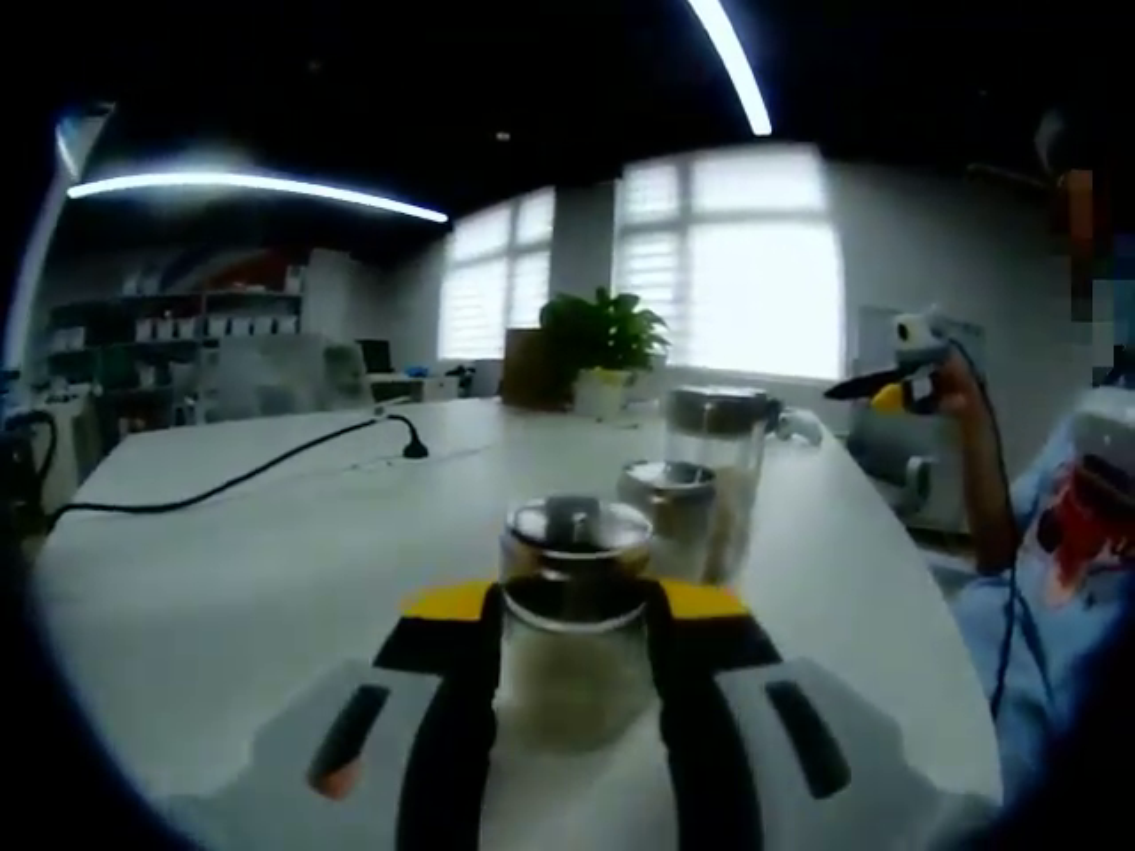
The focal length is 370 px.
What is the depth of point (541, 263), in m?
3.251
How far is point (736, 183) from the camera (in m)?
2.137
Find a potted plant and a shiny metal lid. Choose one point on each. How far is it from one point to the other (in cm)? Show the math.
Potted plant: at (605, 337), depth ~ 101.7 cm
Shiny metal lid: at (719, 412), depth ~ 20.1 cm
Difference in the image plane ~ 22.8 cm
Depth difference = 101.7 - 20.1 = 81.6 cm
Distance = sqrt(difference in the image plane**2 + depth difference**2) = sqrt(22.8**2 + 81.6**2) = 84.7 cm
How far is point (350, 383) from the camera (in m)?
1.710
